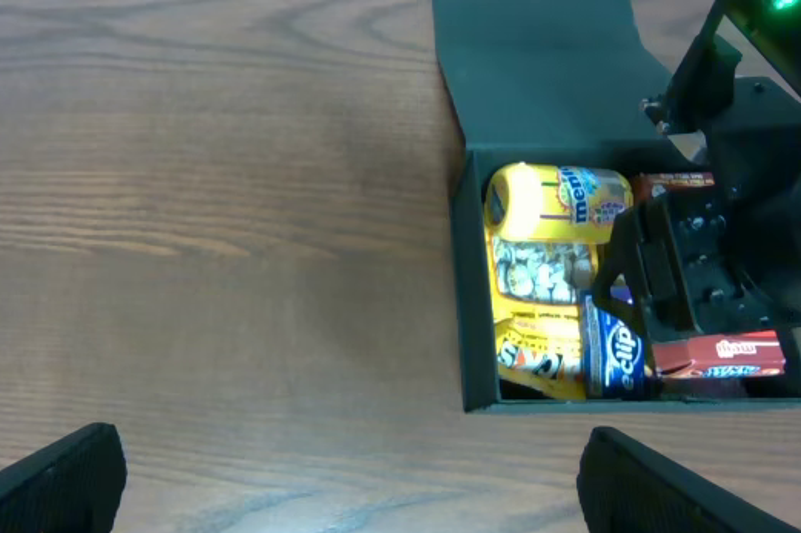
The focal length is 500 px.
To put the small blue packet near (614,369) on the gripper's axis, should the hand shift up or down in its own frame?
Down
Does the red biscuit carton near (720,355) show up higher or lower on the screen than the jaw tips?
Higher
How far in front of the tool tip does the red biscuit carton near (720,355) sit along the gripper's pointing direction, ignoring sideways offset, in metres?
0.182 metres
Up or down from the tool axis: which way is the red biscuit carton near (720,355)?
Down
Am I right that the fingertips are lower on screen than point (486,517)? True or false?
False
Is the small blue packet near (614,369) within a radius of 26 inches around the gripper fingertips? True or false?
True
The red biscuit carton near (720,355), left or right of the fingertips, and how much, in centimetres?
Right: 23.0 centimetres
